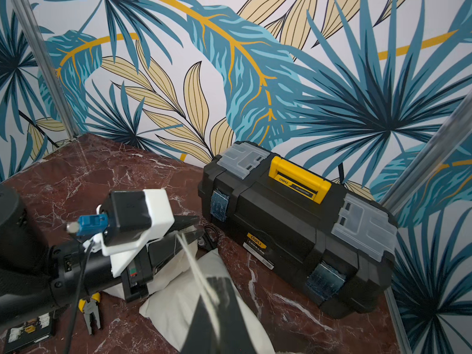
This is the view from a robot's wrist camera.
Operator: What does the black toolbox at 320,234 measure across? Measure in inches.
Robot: 9.4in
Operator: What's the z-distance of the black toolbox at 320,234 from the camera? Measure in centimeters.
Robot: 36.8cm
